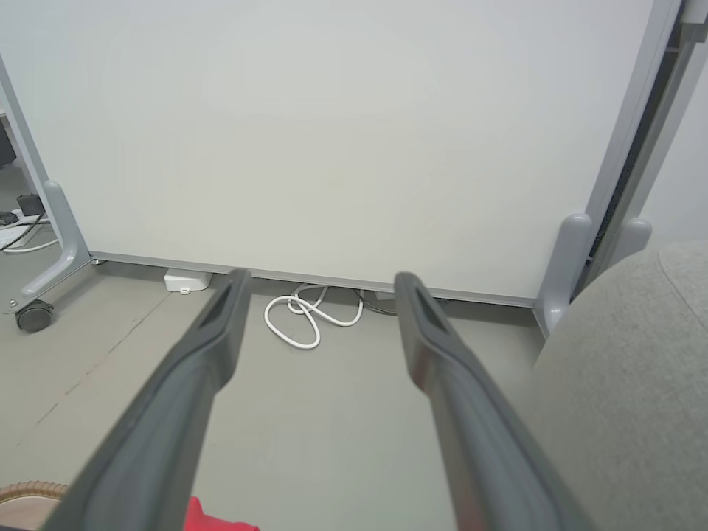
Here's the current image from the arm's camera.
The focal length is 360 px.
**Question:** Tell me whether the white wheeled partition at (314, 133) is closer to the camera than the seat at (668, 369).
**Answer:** no

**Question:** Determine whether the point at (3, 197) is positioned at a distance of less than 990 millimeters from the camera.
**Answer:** no

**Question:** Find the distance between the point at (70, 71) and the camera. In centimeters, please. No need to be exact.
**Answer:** 54 centimeters

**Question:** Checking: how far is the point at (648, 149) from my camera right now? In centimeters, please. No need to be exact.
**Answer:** 49 centimeters

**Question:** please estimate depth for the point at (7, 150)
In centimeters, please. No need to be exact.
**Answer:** 158 centimeters

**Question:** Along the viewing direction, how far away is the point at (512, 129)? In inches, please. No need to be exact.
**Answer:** 20 inches

